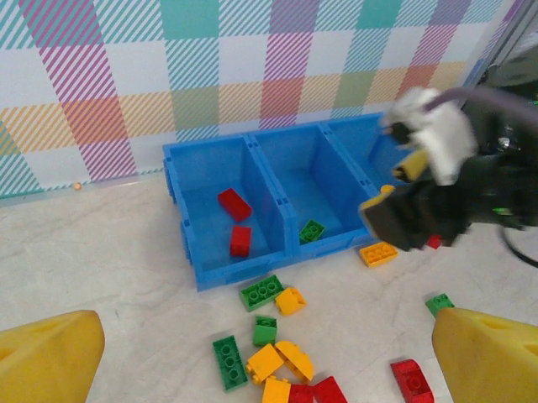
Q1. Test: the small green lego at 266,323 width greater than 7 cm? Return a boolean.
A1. False

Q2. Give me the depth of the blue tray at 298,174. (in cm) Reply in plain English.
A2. The blue tray at 298,174 lies at roughly 70.3 cm from the camera.

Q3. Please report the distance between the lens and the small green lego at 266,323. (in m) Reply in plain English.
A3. From the viewpoint of this photo, the small green lego at 266,323 is 0.481 m away.

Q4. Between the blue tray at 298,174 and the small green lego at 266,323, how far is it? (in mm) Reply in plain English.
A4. The direct distance between the small green lego at 266,323 and the blue tray at 298,174 works out to 333 mm.

